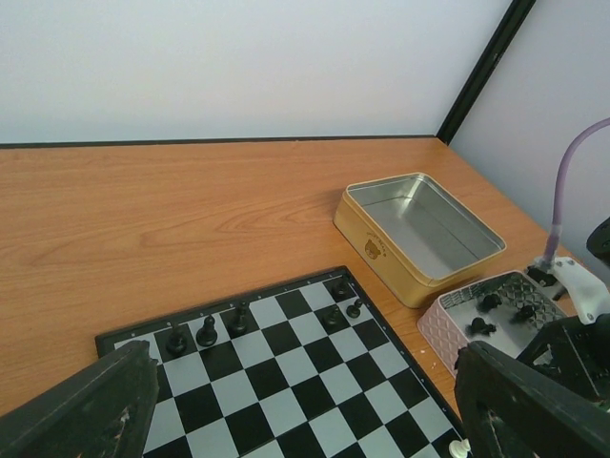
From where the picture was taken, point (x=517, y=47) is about 30.1in away.
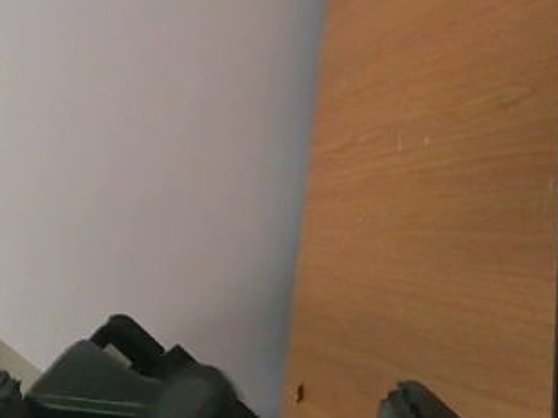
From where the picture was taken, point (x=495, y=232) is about 16.4in away.
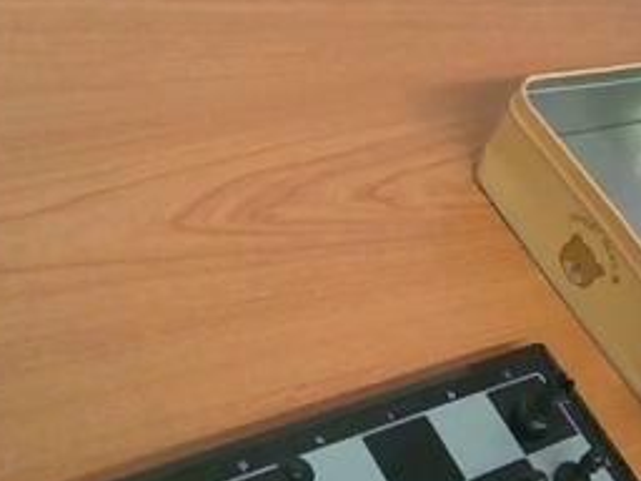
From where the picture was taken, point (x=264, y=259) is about 17.1in away.
